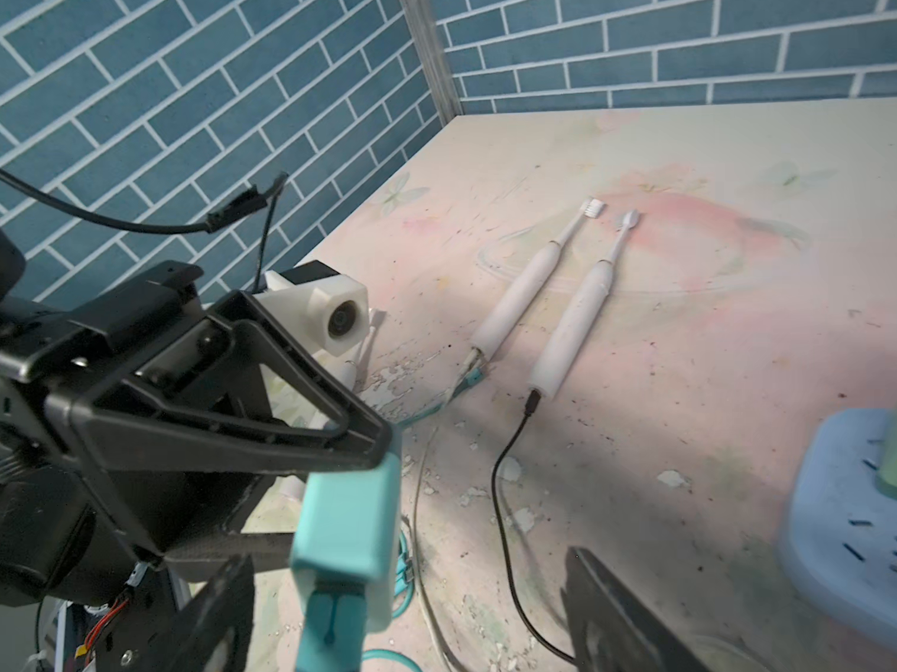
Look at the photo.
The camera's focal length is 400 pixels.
how far do I still have to push forward to be even with the teal charger plug seen at (347, 527)
Use mm. Digits only.
14
Tell me the gap between the fingertips and the power strip seen at (870, 527). Use mm. Digits only.
228
So is the teal charger plug seen at (347, 527) left of the fingers, or right of them?
left
